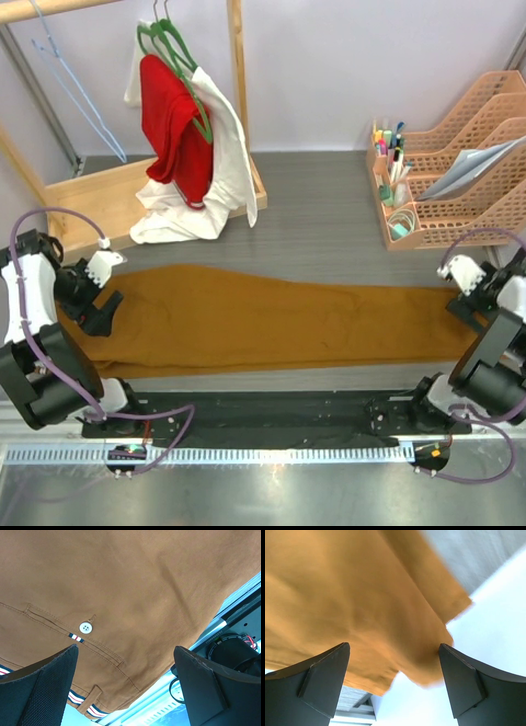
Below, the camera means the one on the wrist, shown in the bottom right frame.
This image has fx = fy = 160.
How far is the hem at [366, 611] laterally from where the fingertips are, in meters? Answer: left: 0.025m
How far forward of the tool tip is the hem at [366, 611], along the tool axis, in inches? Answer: ~1.0in
